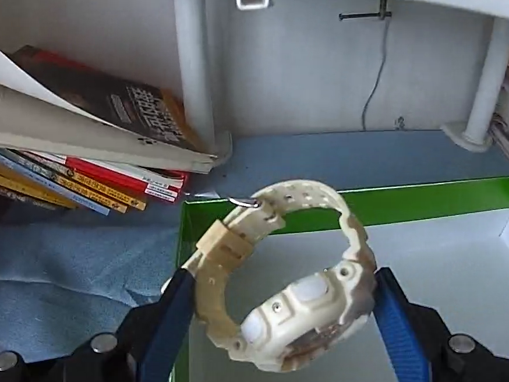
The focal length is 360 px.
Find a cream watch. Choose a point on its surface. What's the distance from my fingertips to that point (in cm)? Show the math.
Where the fingertips would meet: at (280, 275), depth: about 13.1 cm
Cream watch: at (321, 307), depth: about 8.8 cm
Ahead = object depth - fingertip depth = 8.8 - 13.1 = -4.3 cm
Right of the fingertips: about 1.1 cm
Down from the fingertips: about -0.2 cm
Distance = sqrt(ahead^2 + right^2 + down^2) = sqrt((-4.3)^2 + 1.1^2 + (-0.2)^2) = 4.4 cm
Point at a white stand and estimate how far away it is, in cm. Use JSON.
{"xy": [473, 139], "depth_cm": 42.0}
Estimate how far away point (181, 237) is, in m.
0.19
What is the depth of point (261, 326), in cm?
9.0
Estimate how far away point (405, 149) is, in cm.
41.7
